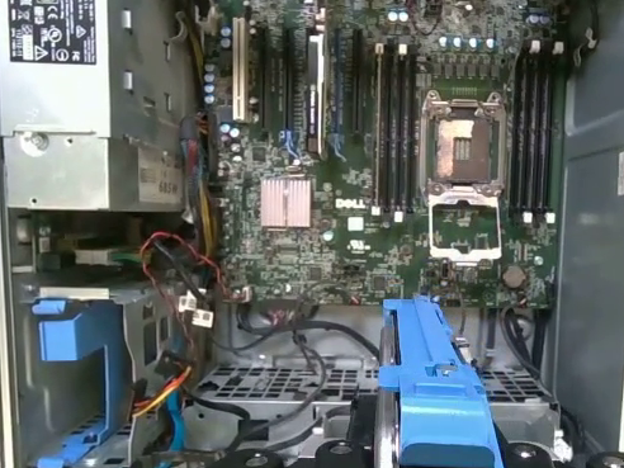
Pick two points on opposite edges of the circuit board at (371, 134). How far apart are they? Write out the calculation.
Physical size ≈ 31.3 cm
Opposite edges: (213, 129), (560, 140)
Apparent size = √((560 − 213)² + (140 − 129)²) = 347 px
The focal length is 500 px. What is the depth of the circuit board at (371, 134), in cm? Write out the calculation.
Depth = focal length × physical size ÷ apparent size = 500 × 31.3 ÷ 347 = 45.1 cm
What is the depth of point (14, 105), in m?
0.296
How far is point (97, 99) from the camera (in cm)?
29.8
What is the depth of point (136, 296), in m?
0.343
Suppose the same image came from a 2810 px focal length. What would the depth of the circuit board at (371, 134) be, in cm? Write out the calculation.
Depth = focal length × physical size ÷ apparent size = 2810 × 31.3 ÷ 347 = 253.5 cm
